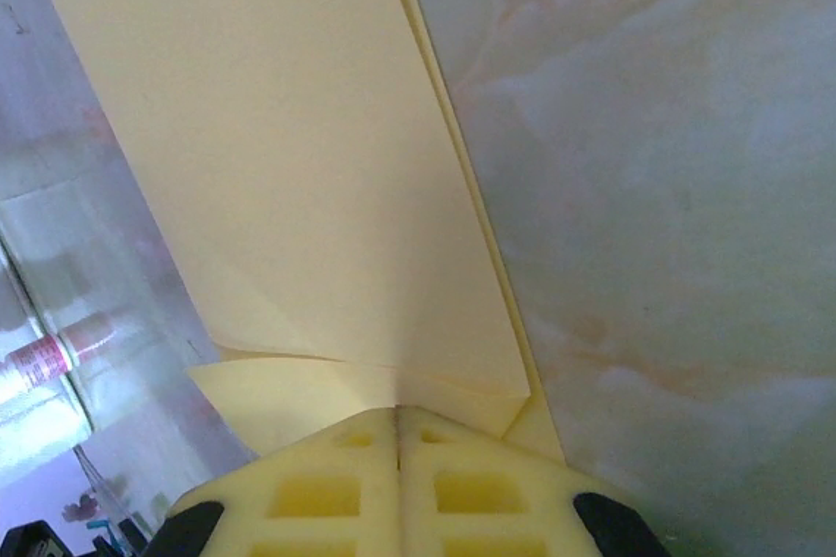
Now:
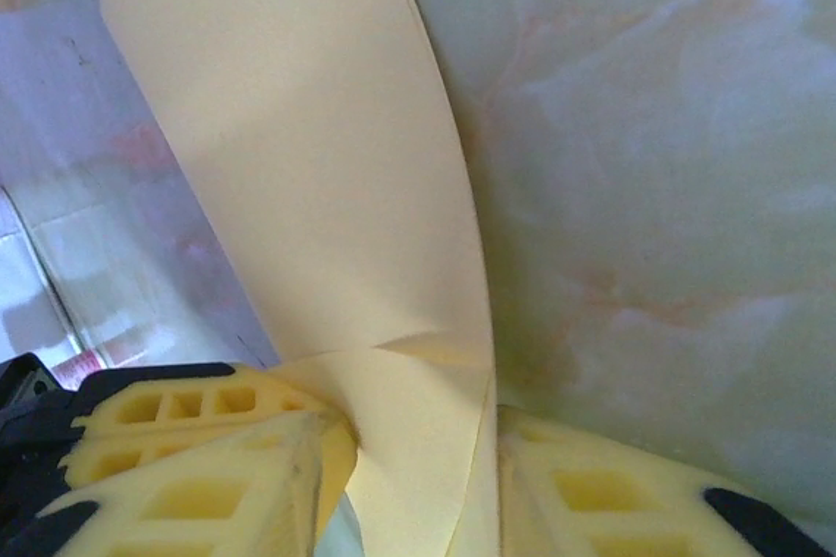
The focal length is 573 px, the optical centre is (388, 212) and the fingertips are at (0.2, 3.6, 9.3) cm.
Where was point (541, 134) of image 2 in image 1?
[520, 143]
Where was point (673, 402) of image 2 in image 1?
[670, 483]
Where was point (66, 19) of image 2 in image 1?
out of view
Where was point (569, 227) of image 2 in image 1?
[551, 262]
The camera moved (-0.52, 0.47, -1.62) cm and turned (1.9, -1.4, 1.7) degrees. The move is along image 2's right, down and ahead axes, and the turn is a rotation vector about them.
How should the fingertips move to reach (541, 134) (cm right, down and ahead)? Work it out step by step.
Match in image 1: (520, 143)
Lens distortion: small
With the camera's turn undone = (520, 143) rotated by (-1.9, 1.4, -1.7) degrees = (532, 158)
Disparity in y = 158 − 134 = 24 px
Pixels from centre = 158 − 212 = -54 px
Depth = (focal length × move down − pixels from centre × move ahead) ÷ disparity = (573 × 0.47 − (-54) × (-1.62)) ÷ 24 = (269.31 − 87.48) ÷ 24 = 181.83 ÷ 24 = 7.6 cm
Right of the camera = (x − centre x) × depth ÷ focal length = (541 − 388) × 7.6 ÷ 573 = 2.0 cm
Down from the camera = (y − centre y) × depth ÷ focal length = (134 − 212) × 7.6 ÷ 573 = -1.0 cm
Offset = (right, down, depth) − fingertips = (2.0, -1.0, 7.6) − (0.2, 3.6, 9.3) = (1.8, -4.6, -1.7) cm
Would the fingertips close on that exact spot? no
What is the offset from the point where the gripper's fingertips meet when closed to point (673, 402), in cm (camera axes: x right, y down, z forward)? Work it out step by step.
Match in image 1: (670, 483)
Lens distortion: small
With the camera's turn undone = (670, 483) rotated by (-1.9, 1.4, -1.7) degrees = (701, 501)
Disparity in y = 501 − 402 = 99 px
Pixels from centre = 501 − 212 = 289 px
Depth = (focal length × move down − pixels from centre × move ahead) ÷ disparity = (573 × 0.47 − 289 × (-1.62)) ÷ 99 = (269.31 − (-468.18)) ÷ 99 = 737.49 ÷ 99 = 7.4 cm
Right of the camera = (x − centre x) × depth ÷ focal length = (673 − 388) × 7.4 ÷ 573 = 3.7 cm
Down from the camera = (y − centre y) × depth ÷ focal length = (402 − 212) × 7.4 ÷ 573 = 2.5 cm
Offset = (right, down, depth) − fingertips = (3.7, 2.5, 7.4) − (0.2, 3.6, 9.3) = (3.5, -1.1, -1.9) cm
Would the fingertips close on that exact spot? maybe
